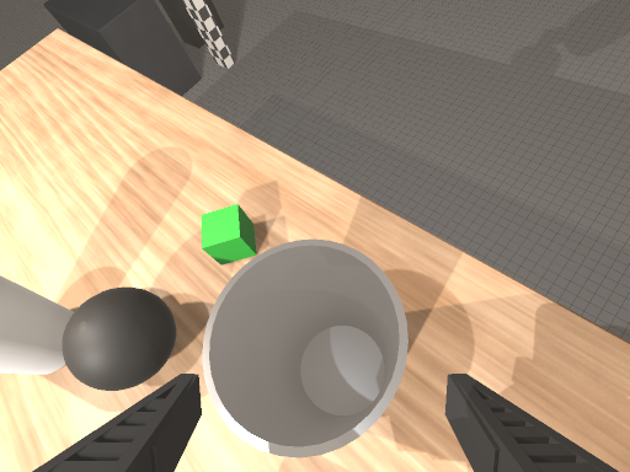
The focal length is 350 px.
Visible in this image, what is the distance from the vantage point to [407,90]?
1342 mm

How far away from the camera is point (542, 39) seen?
1293mm

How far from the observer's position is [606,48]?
47.25 inches

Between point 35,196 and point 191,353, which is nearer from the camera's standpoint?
point 191,353

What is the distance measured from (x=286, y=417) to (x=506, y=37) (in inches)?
64.56

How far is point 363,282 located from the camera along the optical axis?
0.154 metres

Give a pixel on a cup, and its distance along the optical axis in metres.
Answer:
[305, 348], 0.216 metres

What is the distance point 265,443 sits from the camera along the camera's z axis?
11.7 centimetres

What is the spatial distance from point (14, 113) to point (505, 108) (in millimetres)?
1297

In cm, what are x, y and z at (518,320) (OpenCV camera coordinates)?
(11.5, 4.8, 19.8)

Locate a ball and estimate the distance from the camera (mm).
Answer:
(118, 338), 194 mm

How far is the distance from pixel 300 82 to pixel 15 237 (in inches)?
54.28

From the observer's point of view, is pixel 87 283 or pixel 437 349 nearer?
pixel 437 349

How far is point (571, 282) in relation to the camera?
880 mm

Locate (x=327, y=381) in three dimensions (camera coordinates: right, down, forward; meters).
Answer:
(0.008, 0.085, 0.204)

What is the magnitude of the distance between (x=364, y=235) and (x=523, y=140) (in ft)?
3.628

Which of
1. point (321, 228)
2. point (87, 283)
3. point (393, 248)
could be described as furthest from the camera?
point (87, 283)

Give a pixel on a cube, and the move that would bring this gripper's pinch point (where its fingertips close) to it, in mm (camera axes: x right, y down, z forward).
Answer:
[228, 235], offset (-62, -44, 146)

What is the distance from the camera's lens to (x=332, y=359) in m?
0.209

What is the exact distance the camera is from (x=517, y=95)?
3.937 feet
